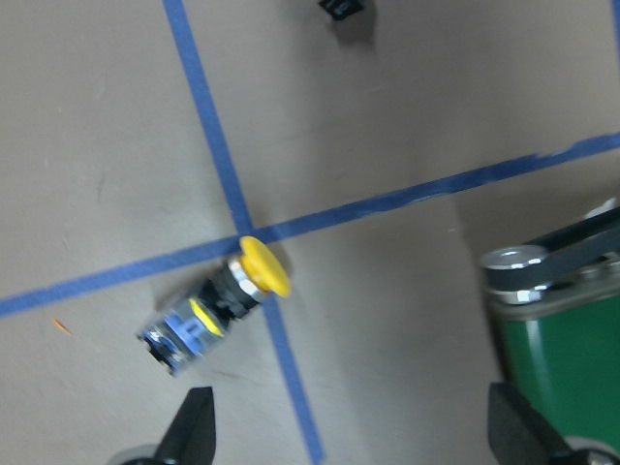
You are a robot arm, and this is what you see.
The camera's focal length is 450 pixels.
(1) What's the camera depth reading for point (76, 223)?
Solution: about 0.252 meters
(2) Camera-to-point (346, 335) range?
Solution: about 0.273 meters
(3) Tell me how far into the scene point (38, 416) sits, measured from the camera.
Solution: about 0.270 meters
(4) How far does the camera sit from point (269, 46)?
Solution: about 0.241 meters
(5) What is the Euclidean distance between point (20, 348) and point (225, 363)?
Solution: about 0.119 meters
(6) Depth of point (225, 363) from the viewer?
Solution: about 0.271 meters
